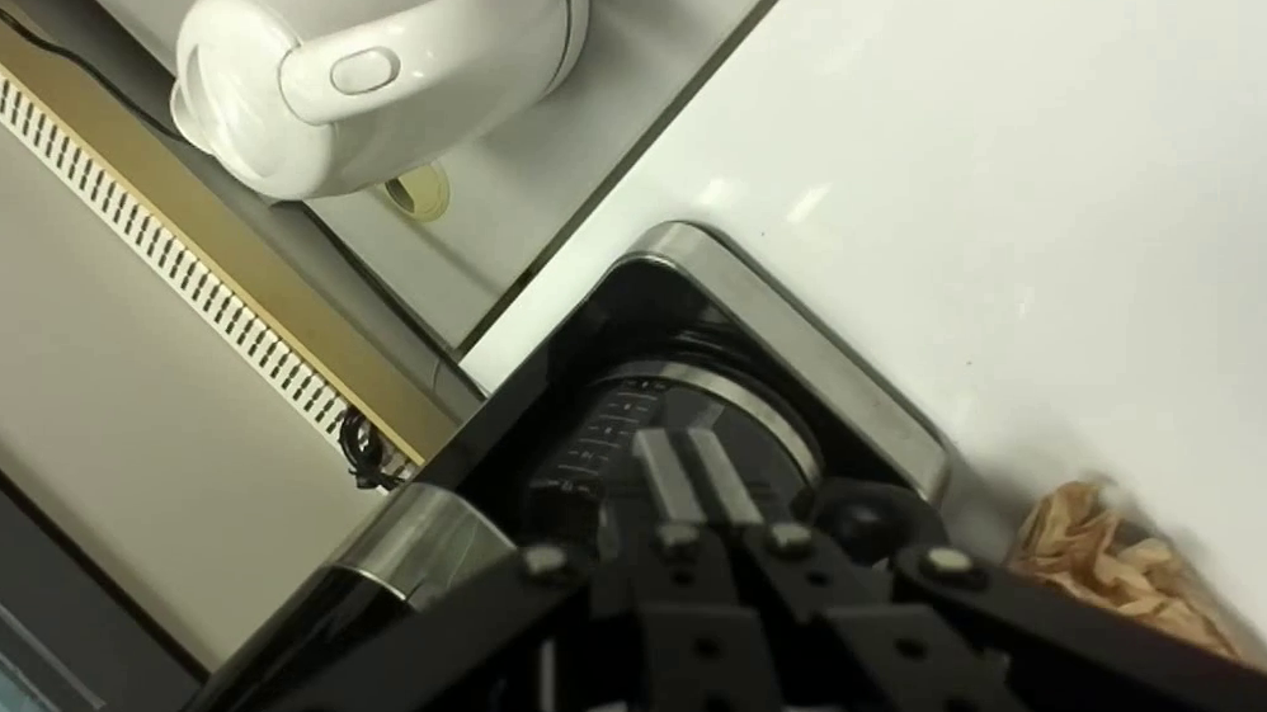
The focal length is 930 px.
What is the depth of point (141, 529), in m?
0.655
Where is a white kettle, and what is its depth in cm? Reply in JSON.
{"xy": [368, 43], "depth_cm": 43.1}
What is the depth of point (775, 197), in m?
0.440
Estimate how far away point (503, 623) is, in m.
0.109
